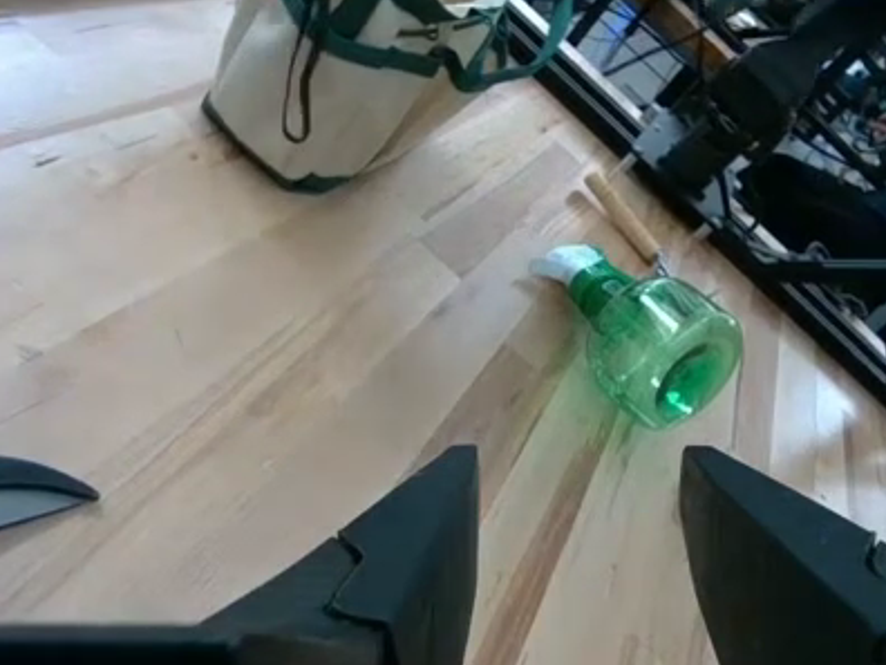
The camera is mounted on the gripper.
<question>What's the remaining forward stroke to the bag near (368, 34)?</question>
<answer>Approx. 28.5 cm</answer>
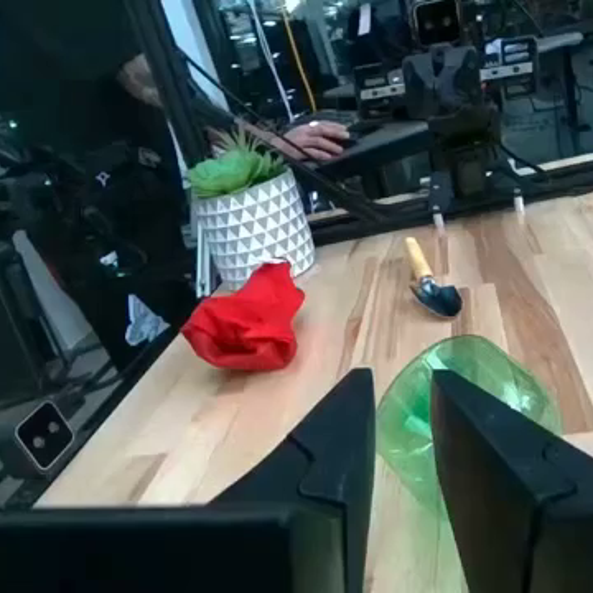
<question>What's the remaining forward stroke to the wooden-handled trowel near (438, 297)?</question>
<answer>Approx. 37.4 cm</answer>
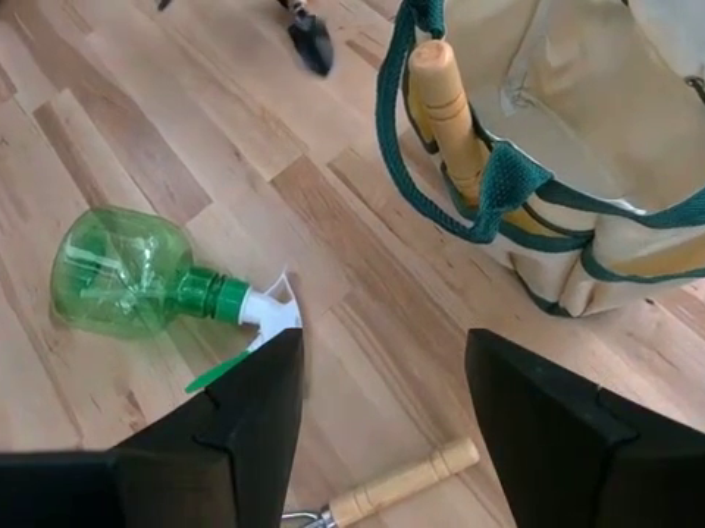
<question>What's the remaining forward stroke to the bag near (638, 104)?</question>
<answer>Approx. 20.0 cm</answer>
